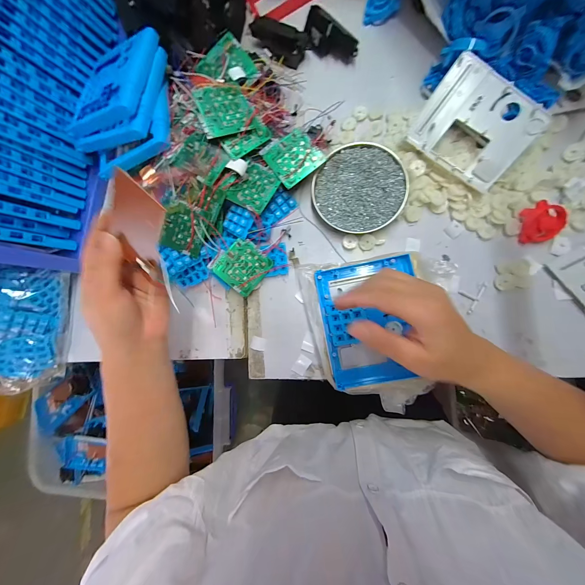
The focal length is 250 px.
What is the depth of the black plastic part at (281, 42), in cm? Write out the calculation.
Edges: (249, 24), (304, 56)
Real span ≈ 10.5 cm
Span in the image = sqrt((304 - 249)^2 + (56 - 24)^2) = 64 px
Distance from the camera = focal length * real span / span in the image = 250 * 10.5 / 64 = 41.0 cm
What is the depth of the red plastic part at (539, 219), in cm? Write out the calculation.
Edges: (519, 220), (568, 220)
Real span ≈ 6.7 cm
Span in the image = 568 - 519 = 49 px
Distance from the camera = focal length * real span / span in the image = 250 * 6.7 / 49 = 34.2 cm
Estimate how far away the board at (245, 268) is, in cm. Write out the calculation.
Edges: (221, 252), (260, 283)
Real span ≈ 7.7 cm
Span in the image = sqrt((260 - 221)^2 + (283 - 252)^2) = 50 px
Distance from the camera = focal length * real span / span in the image = 250 * 7.7 / 50 = 38.5 cm
